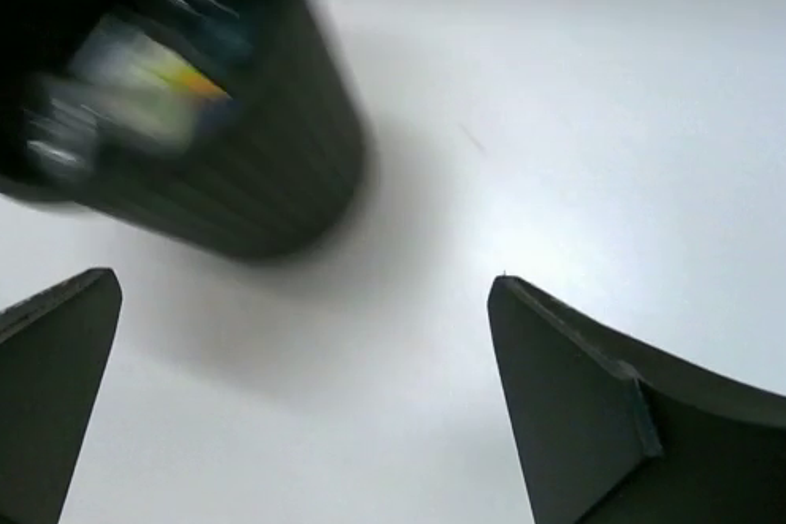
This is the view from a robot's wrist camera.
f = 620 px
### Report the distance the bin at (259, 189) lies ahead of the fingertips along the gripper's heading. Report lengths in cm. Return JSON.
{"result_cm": 16.8}

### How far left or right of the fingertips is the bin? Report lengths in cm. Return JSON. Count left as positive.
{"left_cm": 3.6}

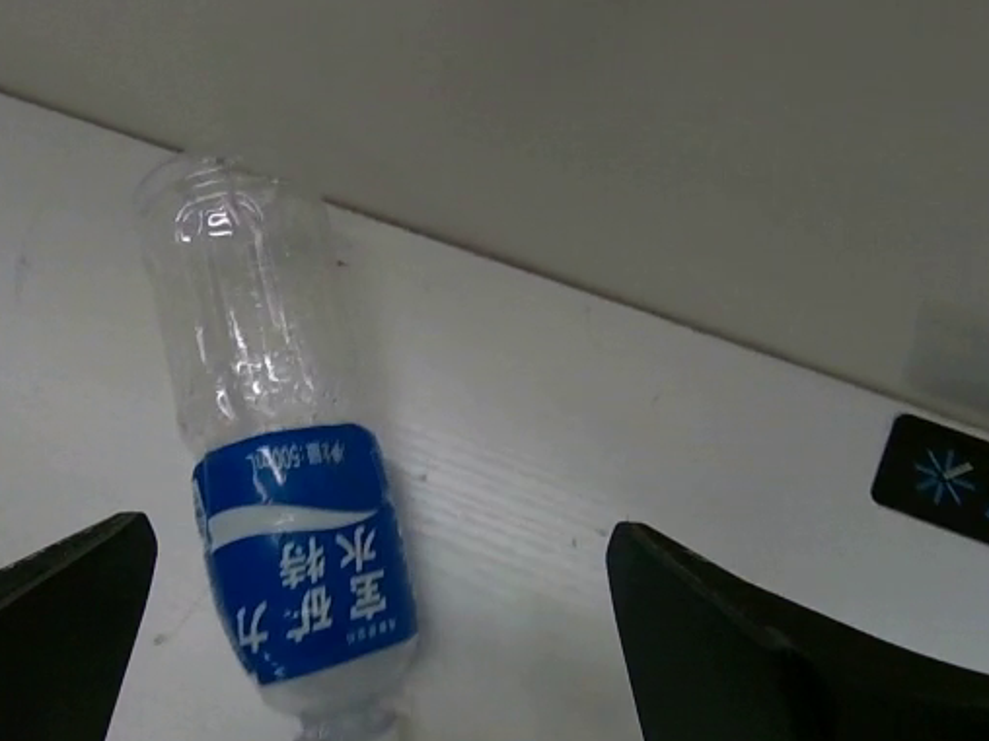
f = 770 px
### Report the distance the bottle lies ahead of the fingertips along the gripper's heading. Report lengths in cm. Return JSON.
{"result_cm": 4.6}

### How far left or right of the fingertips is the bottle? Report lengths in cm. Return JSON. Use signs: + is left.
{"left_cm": 2.8}

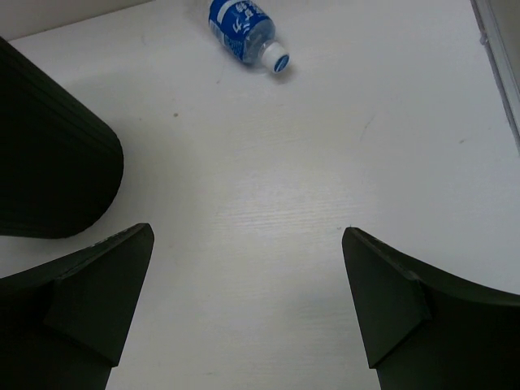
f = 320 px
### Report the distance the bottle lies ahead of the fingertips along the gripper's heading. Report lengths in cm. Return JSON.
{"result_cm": 32.0}

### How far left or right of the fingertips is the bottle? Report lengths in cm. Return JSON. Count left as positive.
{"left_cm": 1.7}

